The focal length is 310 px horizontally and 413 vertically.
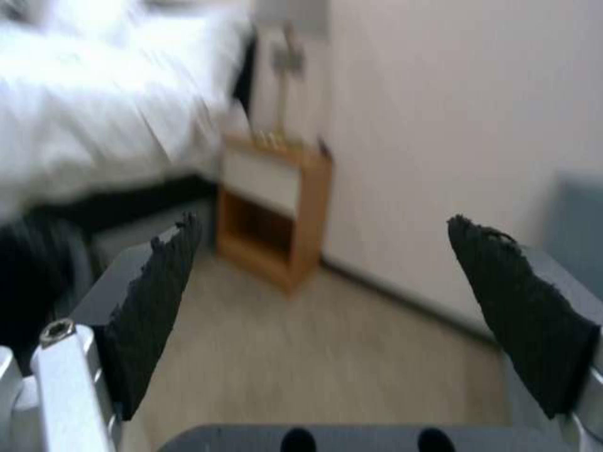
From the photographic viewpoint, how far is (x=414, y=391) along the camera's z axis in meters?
1.000

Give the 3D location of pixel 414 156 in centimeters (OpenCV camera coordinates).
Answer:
(47.7, -22.4, 129.7)

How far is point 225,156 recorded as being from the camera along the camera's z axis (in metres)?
1.307

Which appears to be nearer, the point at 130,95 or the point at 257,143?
the point at 130,95

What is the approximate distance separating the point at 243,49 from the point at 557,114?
130.3cm

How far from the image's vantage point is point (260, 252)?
4.614 feet

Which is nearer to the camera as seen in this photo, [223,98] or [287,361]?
[287,361]

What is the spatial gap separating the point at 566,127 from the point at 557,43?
218mm

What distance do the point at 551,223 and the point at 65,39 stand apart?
6.041 ft

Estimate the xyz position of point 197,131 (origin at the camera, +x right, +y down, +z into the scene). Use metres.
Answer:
(-0.371, -0.253, 1.087)

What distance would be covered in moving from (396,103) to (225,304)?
0.933m

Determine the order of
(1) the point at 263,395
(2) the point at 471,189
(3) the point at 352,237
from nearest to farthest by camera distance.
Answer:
(1) the point at 263,395 < (2) the point at 471,189 < (3) the point at 352,237

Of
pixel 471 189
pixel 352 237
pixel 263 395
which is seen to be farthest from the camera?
pixel 352 237

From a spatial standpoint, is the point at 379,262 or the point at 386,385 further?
the point at 379,262

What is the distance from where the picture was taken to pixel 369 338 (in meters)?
1.175

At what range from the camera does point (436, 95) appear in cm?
123.0

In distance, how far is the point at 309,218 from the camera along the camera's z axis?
1.305m

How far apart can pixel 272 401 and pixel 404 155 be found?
3.003ft

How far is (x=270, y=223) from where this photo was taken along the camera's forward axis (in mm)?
1609

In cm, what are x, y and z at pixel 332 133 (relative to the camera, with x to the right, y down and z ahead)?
(14.3, -32.8, 144.5)

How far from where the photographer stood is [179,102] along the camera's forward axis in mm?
1039

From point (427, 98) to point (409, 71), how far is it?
0.111 meters

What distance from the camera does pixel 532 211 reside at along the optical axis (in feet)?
3.732
